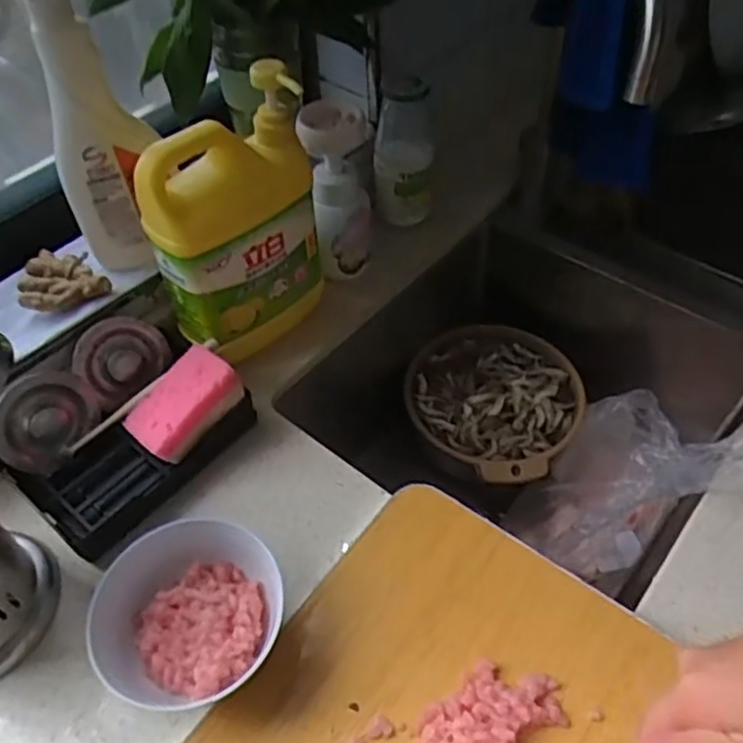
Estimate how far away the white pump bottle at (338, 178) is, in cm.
67.6
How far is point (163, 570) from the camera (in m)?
0.431
